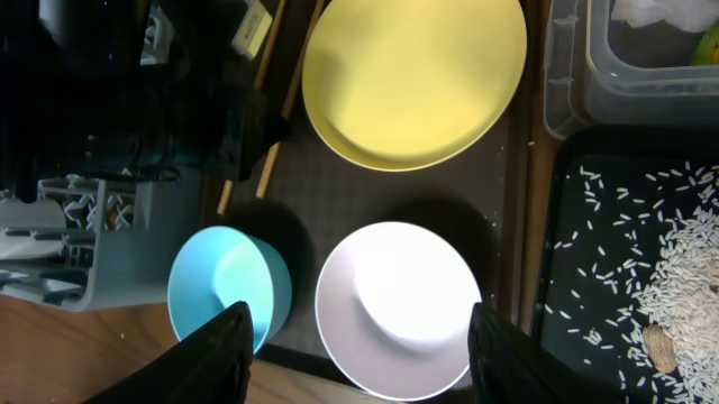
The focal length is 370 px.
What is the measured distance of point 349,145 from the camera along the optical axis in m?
0.320

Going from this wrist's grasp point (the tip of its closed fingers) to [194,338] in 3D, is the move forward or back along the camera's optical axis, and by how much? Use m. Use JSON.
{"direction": "back", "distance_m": 0.019}

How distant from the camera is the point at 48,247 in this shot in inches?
16.99

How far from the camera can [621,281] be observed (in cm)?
23.7

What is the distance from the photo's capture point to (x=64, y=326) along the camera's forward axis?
467mm

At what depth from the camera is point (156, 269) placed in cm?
35.3

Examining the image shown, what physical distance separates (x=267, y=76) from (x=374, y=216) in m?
0.185

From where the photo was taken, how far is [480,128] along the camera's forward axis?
0.274m

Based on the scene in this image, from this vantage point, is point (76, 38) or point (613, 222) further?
point (613, 222)

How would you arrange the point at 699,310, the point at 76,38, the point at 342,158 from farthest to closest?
the point at 342,158, the point at 699,310, the point at 76,38

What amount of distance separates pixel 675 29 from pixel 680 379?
0.218 m

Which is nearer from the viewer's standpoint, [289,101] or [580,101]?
[580,101]

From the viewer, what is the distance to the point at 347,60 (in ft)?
1.092

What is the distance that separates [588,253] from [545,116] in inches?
3.96

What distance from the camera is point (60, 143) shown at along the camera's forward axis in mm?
177

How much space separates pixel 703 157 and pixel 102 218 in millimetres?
443

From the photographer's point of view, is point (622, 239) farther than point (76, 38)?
Yes

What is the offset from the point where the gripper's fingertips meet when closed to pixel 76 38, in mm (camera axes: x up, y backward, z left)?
(111, -74, 130)

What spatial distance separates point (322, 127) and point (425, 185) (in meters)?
0.104

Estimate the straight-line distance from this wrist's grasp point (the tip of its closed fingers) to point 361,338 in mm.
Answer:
205

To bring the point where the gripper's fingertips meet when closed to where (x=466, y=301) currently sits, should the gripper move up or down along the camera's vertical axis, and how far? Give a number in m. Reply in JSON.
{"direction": "down", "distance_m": 0.040}

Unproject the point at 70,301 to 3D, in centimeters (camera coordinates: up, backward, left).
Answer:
(-8.8, -31.2, 24.8)

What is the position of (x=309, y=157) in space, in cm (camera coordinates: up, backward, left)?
(4.0, -34.2, 4.4)

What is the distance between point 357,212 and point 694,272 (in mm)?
230

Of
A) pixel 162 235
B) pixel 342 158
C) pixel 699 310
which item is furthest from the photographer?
pixel 162 235

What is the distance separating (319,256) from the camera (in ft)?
1.074

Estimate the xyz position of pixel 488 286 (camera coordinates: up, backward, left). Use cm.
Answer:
(-6.4, -26.9, -9.7)
